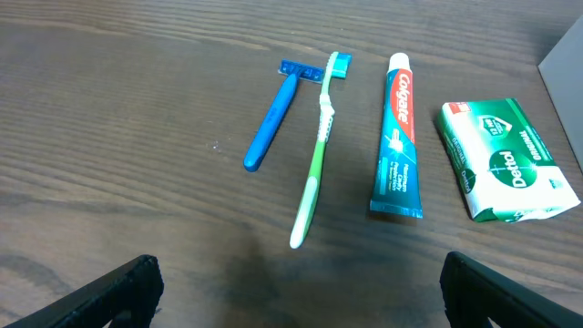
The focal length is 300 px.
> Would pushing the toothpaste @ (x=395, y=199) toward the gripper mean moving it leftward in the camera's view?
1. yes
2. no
1.
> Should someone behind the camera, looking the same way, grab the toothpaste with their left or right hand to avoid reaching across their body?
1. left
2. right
2.
